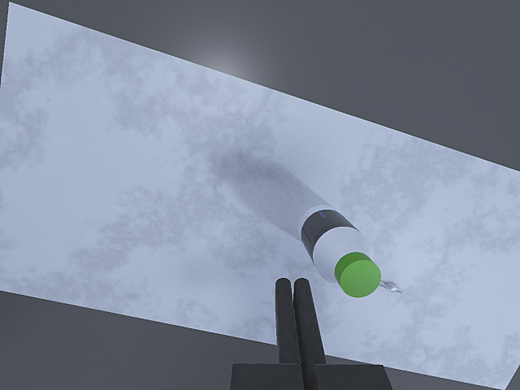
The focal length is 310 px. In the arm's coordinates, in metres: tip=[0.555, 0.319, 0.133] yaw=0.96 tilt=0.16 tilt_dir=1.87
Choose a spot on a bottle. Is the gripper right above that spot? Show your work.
Bottle: pixel (339, 251)
Going straight down, the gripper lands at: (253, 177)
Offset right in the picture: about 0.059 m
Offset up in the picture: about -0.041 m
Picture right, in the arm's axes = (cos(yaw), sin(yaw)) = (cos(0.96), sin(0.96)) = (0.574, 0.819)
Picture up, in the arm's axes = (-sin(yaw), cos(yaw)) = (-0.819, 0.574)
Move = offset right * picture right + offset up * picture up = 0.059 * (0.574, 0.819) + (-0.041) * (-0.819, 0.574) = (0.067, 0.025) m
Goal = tip + move = (0.555, 0.319) + (0.067, 0.025) = (0.622, 0.344) m
Distance to move = sqrt(0.067^2 + 0.025^2) = 0.072 m
Lined up (within 0.02 m)? 0.072 >= 0.02, so no
